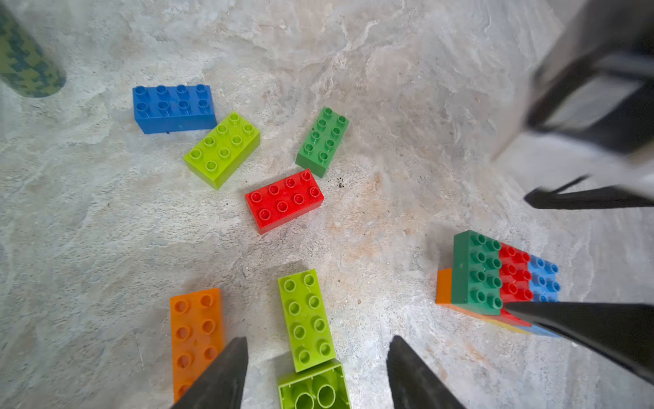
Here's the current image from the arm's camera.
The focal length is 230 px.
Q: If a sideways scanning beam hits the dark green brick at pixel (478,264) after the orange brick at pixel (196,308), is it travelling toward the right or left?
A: Right
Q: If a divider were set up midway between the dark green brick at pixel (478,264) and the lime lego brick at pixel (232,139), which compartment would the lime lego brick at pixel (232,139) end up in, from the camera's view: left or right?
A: Left
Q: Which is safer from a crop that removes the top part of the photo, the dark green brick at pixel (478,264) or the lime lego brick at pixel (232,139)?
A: The dark green brick
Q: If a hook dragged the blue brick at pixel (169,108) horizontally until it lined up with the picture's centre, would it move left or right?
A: Right
